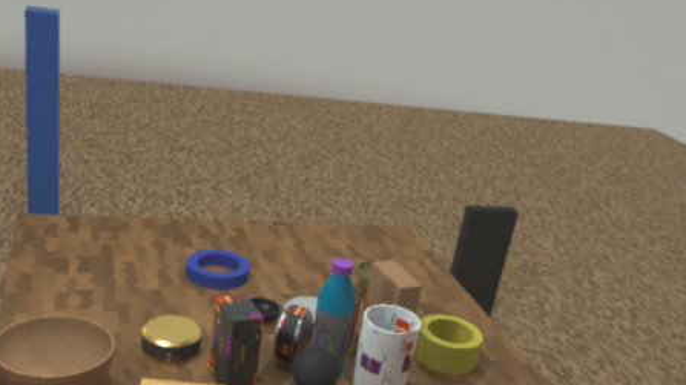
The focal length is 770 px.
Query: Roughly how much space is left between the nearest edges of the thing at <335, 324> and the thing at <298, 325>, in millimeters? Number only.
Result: 11
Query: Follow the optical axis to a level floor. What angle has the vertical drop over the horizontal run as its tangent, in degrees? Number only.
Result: 20
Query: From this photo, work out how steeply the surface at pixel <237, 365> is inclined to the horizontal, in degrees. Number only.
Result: 90
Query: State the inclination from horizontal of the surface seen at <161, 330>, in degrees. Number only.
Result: 0
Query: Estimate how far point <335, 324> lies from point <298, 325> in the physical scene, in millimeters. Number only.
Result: 55
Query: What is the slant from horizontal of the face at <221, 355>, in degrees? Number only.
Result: 89
